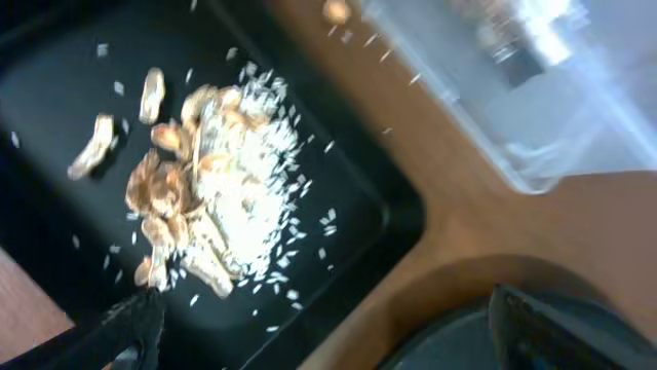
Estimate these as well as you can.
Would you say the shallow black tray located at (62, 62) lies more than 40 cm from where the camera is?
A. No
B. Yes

A. No

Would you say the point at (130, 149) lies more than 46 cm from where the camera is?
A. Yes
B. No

B. No

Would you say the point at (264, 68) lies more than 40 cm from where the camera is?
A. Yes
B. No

B. No

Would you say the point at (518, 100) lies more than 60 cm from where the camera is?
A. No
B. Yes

A. No

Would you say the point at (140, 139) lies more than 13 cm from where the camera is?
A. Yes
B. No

A. Yes

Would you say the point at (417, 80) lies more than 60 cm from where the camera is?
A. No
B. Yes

A. No

